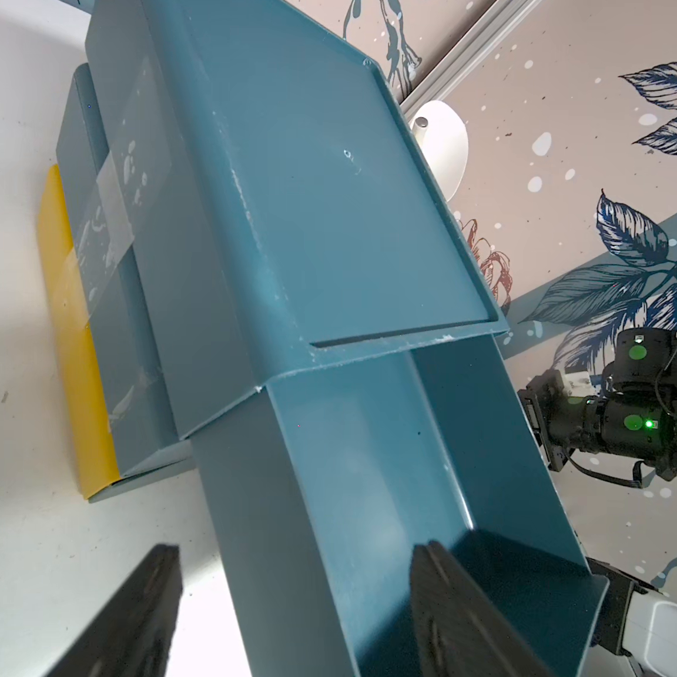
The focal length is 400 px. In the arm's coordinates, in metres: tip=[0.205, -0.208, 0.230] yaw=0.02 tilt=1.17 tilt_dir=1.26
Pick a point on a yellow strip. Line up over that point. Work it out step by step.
Yellow strip: pixel (99, 474)
Spot straight below the gripper: (78, 591)
Gap right in the picture ≈ -0.015 m (measured parallel to the ground, though from here the point appears right of the landing spot)
Gap up in the picture ≈ 0.052 m
Picture right, in the arm's axes = (cos(yaw), sin(yaw)) = (cos(0.02), sin(0.02)) = (1.000, 0.020)
Picture up, in the arm's axes = (-sin(yaw), cos(yaw)) = (-0.020, 1.000)
Move = gap right × picture right + gap up × picture up = -0.015 × (1.000, 0.020) + 0.052 × (-0.020, 1.000) = (-0.016, 0.052) m
Target = tip + move = (0.205, -0.208) + (-0.016, 0.052) = (0.189, -0.156) m
Length of the move = √((-0.016)² + 0.052²) = 0.054 m
Lined up before moving (within 0.02 m)? 0.054 ≥ 0.02, so no
